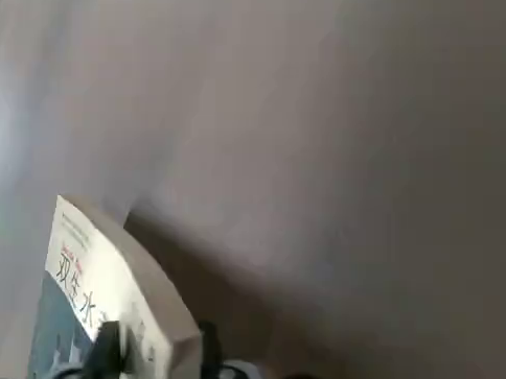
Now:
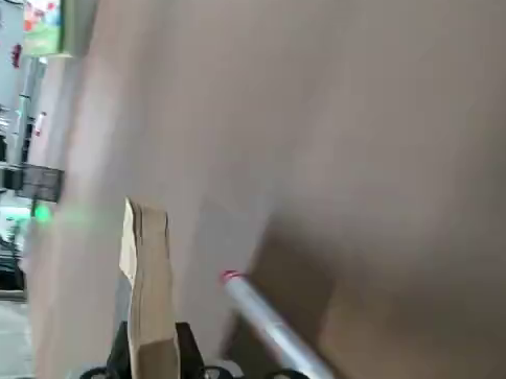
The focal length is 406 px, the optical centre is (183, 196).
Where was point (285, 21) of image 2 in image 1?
[162, 33]
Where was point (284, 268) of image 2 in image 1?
hidden
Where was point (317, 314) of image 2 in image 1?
hidden
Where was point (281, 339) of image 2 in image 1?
hidden
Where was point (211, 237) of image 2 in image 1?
hidden
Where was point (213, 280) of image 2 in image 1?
hidden
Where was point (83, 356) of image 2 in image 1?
out of view
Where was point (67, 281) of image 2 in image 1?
out of view
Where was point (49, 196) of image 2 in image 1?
out of view
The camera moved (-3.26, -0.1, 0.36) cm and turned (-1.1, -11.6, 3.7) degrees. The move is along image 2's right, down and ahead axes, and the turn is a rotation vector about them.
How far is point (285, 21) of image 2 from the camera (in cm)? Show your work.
Same point in image 1: (162, 33)
Lens distortion: small
With the camera's turn undone = (162, 33) rotated by (1.1, 11.6, -3.7) degrees = (234, 22)
Disparity in x = 234 - 285 = -51 px
Pixels from centre = 234 - 183 = 51 px
Depth = (focal length * move right - pixels from centre * move ahead) / disparity = (406 * (-3.26) - 51 * 0.36) / (-51) = (-1323.56 - 18.36) / (-51) = -1341.92 / (-51) = 26.3 cm
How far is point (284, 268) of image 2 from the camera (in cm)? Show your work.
Same point in image 1: hidden, so can't triangulate
Estimated depth ≈ 21.9 cm
